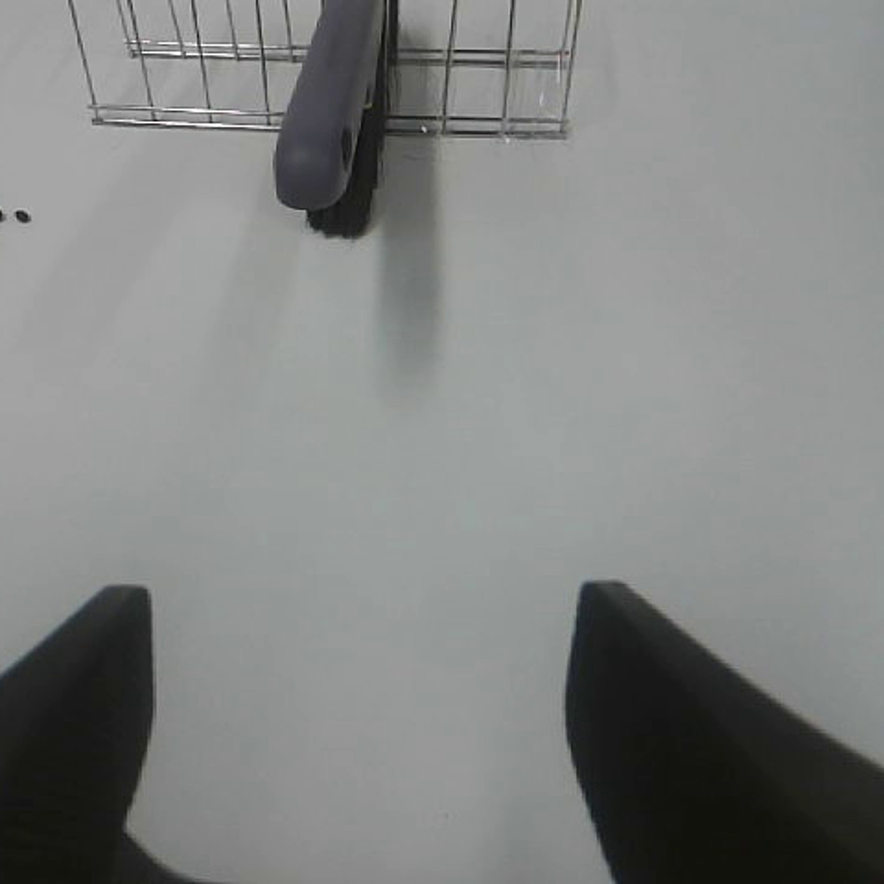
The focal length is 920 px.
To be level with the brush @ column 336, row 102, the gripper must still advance 11.1 inches.
